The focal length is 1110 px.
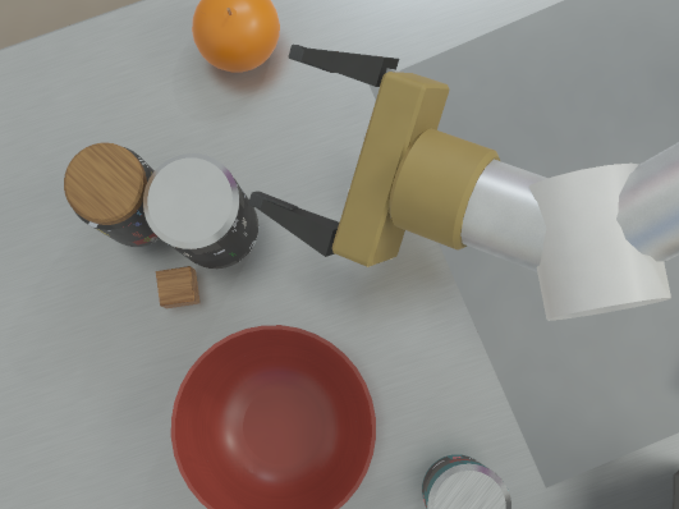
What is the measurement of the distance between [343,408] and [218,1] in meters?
0.318

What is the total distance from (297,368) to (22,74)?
327mm

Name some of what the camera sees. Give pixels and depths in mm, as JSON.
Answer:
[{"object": "block", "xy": [178, 287], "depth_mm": 839}, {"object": "jar", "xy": [110, 192], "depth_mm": 763}, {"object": "can", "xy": [466, 501], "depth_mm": 705}]

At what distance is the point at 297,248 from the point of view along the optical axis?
2.842ft

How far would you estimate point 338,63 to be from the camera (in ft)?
2.195

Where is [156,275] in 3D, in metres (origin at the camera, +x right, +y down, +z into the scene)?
(-0.139, 0.016, 0.841)

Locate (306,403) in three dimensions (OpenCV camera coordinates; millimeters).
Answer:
(-25, 114, 846)

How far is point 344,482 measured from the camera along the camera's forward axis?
0.806 metres

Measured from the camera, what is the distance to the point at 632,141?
34.07 inches

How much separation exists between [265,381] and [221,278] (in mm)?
88

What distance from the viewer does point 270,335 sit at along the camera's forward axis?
814 mm

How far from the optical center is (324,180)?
0.872 m

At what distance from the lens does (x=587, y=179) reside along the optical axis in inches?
23.64

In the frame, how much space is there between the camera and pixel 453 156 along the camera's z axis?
2.082ft
